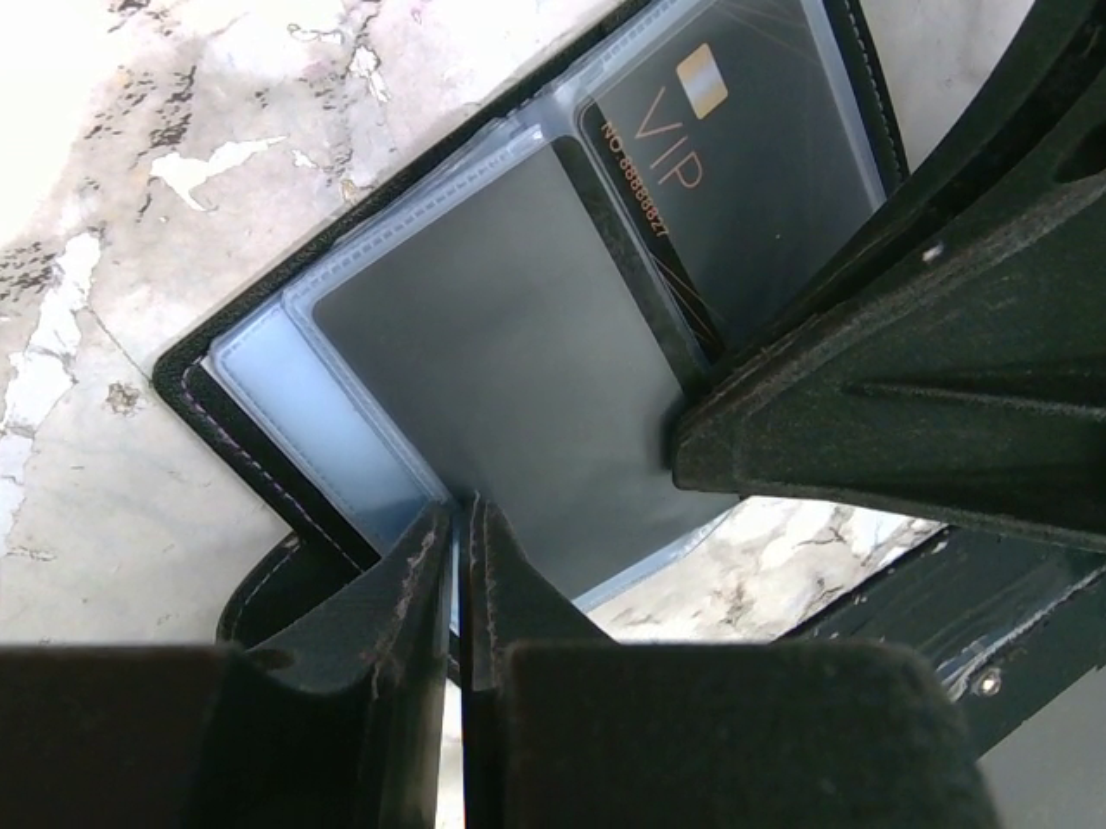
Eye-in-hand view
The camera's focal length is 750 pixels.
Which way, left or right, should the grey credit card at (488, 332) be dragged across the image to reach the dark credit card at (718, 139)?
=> Right
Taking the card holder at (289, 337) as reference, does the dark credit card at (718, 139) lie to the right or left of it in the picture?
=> Right
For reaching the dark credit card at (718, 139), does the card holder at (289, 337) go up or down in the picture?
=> Up
